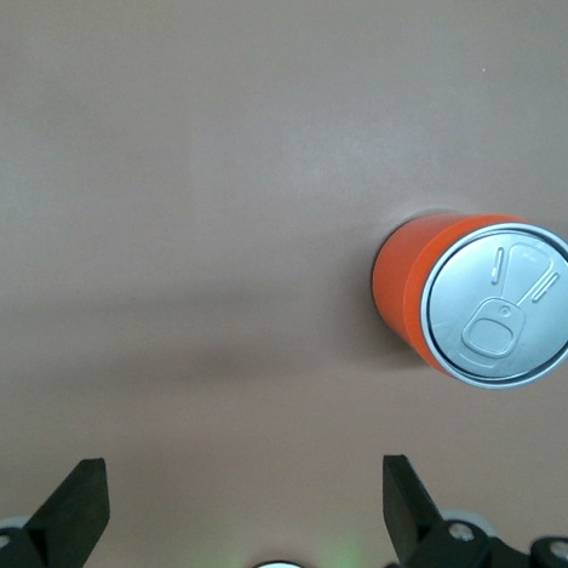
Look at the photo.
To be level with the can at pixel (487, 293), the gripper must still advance 29.6cm.
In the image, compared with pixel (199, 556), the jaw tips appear higher.
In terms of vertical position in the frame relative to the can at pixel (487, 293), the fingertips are further down.
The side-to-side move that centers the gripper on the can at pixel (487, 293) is 22.0cm right.
